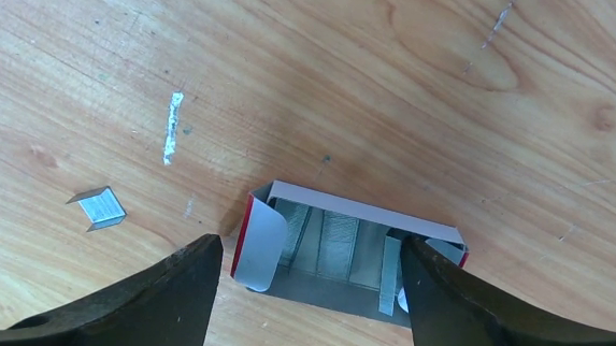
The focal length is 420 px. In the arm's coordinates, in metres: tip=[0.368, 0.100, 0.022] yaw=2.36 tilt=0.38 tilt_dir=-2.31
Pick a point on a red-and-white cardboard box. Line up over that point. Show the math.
Red-and-white cardboard box: at (313, 247)
Spot straight below the gripper: (310, 237)
Offset right in the picture ≈ 0.001 m
Offset up in the picture ≈ -0.005 m
Picture right, in the arm's axes = (cos(yaw), sin(yaw)) = (cos(2.36), sin(2.36)) = (-0.710, 0.704)
Picture up, in the arm's axes = (-sin(yaw), cos(yaw)) = (-0.704, -0.710)
Move = offset right · picture right + offset up · picture up = 0.001 · (-0.710, 0.704) + (-0.005) · (-0.704, -0.710) = (0.003, 0.004) m
New position = tip + move = (0.368, 0.100) + (0.003, 0.004) = (0.371, 0.104) m
Distance to move = √(0.003² + 0.004²) = 0.005 m
Already lined up (within 0.02 m)? 0.005 < 0.02, so yes
